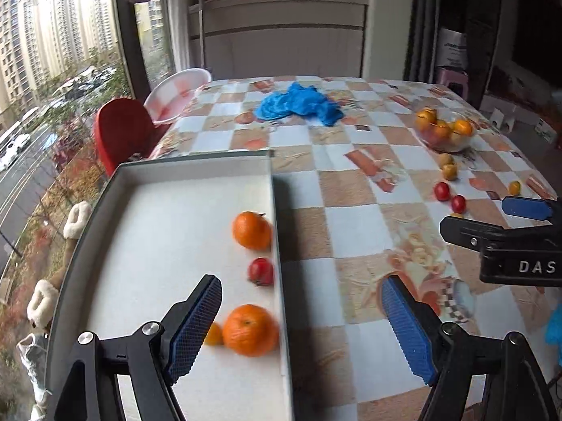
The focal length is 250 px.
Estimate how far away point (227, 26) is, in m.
1.20
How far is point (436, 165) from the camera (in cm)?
34.0
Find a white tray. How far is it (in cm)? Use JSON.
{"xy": [170, 226], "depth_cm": 24.5}
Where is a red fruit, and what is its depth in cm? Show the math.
Location: (261, 271)
Endpoints: (260, 257), (260, 286)
Size in the image = 286 − 257 = 29 px
True size ≈ 2.4 cm
Distance from the camera = focal length × true size / size in the image = 250 × 2.4 / 29 = 20.7 cm
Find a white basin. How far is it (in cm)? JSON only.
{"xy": [178, 93], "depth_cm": 116.1}
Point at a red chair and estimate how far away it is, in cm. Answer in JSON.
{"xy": [119, 134], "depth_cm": 71.4}
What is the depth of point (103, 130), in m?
0.64
